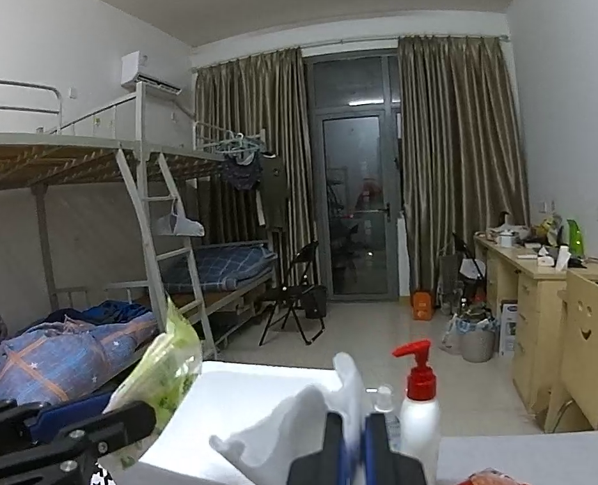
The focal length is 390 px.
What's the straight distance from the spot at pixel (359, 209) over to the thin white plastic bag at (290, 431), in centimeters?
397.3 centimeters
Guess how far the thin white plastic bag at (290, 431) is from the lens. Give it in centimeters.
10.7 centimeters
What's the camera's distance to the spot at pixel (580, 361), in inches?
37.5 inches
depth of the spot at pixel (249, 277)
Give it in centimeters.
346.8 centimeters
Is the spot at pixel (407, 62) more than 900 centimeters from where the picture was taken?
nope
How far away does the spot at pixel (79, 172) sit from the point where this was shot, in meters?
2.229 meters
